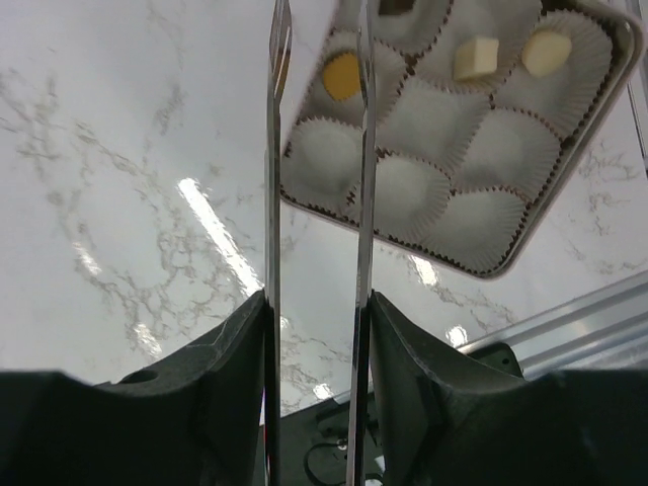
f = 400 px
(1) Left of the end effector or right of it, where's the tray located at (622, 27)?
Solution: right
(2) Going 9 cm along the direction the fingers point: short of the tray still? Yes or no?
Solution: yes
